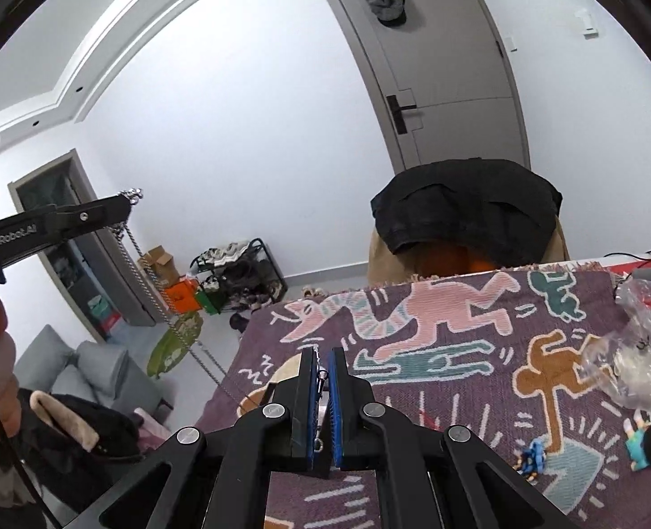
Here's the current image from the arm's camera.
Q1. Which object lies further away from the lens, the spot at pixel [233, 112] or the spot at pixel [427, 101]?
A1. the spot at pixel [233, 112]

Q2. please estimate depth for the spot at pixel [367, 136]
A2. 1.48 m

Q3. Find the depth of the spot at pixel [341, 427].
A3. 0.07 m

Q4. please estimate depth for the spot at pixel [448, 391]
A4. 0.32 m

